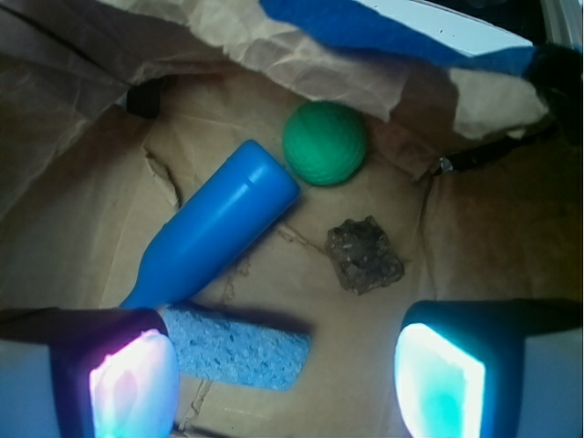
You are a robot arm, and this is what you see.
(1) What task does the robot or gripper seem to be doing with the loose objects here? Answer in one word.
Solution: Picking
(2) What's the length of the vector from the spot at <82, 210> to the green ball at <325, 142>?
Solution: approx. 0.125 meters
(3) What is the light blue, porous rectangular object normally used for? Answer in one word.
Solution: Cleaning
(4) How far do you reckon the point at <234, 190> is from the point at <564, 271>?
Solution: approx. 0.115 meters
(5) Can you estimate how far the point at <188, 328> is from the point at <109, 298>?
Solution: approx. 0.053 meters
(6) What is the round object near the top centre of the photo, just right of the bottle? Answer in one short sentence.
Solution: It is a green ball with a textured surface.
